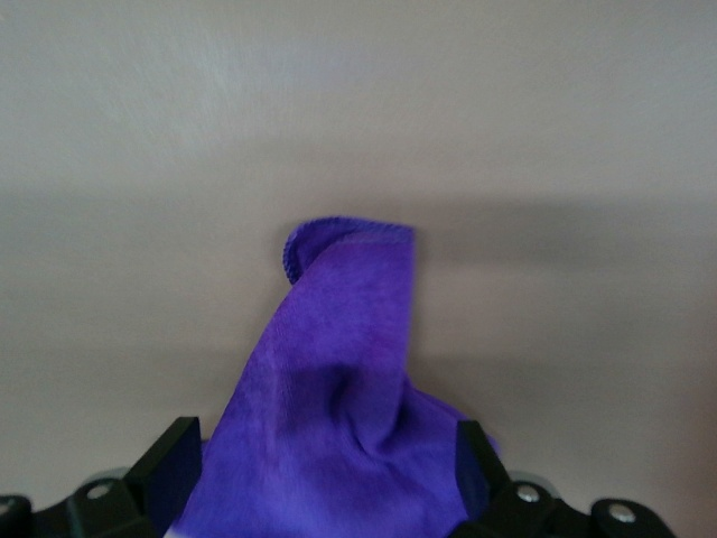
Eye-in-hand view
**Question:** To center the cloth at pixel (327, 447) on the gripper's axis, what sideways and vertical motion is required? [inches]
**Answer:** 0.2 to the left, 1.0 down

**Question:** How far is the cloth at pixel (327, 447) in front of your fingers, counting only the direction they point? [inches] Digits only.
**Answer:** 1.2

